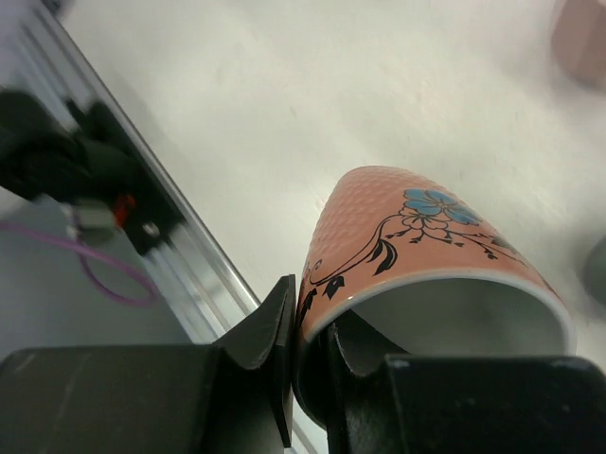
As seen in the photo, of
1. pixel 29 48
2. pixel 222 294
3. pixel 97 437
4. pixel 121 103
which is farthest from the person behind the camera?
pixel 29 48

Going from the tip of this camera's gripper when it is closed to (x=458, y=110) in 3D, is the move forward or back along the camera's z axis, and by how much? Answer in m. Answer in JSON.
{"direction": "forward", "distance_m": 0.144}

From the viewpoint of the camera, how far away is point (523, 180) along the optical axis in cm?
27.5

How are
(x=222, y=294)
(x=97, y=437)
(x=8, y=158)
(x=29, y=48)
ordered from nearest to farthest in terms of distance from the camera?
(x=97, y=437)
(x=8, y=158)
(x=222, y=294)
(x=29, y=48)

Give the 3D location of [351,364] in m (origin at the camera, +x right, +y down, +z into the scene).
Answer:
(0.004, 0.014, 0.040)

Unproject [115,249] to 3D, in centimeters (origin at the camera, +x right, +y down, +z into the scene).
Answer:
(-23.6, 2.0, 44.9)

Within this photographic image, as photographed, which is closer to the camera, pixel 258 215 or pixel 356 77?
pixel 356 77

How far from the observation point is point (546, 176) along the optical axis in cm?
26.8

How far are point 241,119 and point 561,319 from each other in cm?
34.2

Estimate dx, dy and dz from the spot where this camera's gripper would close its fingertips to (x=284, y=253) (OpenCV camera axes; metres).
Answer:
(-0.024, 0.002, 0.208)

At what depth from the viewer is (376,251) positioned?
101 millimetres

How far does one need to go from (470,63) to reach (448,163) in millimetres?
79

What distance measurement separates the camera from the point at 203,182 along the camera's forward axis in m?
0.399

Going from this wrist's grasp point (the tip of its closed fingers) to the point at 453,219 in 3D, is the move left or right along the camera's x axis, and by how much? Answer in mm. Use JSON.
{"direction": "right", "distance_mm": 43}

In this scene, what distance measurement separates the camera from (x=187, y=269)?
403mm

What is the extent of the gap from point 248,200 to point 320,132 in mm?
99

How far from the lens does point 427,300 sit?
0.147 meters

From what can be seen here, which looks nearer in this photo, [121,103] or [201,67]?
[201,67]

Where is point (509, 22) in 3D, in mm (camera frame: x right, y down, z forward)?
(151, -160, 279)

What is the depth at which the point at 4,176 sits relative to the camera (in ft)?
0.985

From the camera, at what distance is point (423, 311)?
147 millimetres

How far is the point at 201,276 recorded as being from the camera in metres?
0.395

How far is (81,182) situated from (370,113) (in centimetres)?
27.9

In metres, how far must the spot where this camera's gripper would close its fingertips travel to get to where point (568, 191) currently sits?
0.223

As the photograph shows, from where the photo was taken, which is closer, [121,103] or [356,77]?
[356,77]

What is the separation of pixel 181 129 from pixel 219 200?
0.098m
